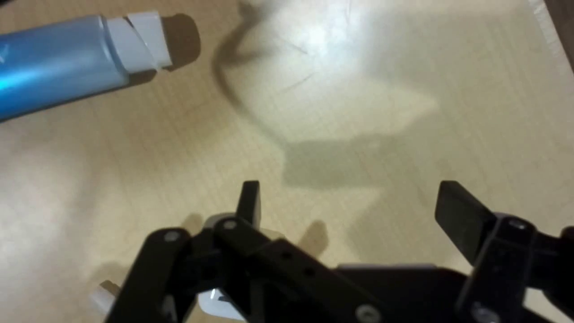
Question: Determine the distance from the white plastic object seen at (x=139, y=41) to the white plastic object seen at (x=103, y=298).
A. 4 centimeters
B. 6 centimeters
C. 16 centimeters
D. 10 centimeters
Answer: C

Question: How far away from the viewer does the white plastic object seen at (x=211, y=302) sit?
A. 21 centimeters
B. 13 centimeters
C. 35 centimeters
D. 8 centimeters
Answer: A

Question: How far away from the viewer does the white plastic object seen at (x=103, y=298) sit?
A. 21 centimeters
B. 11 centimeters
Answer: A

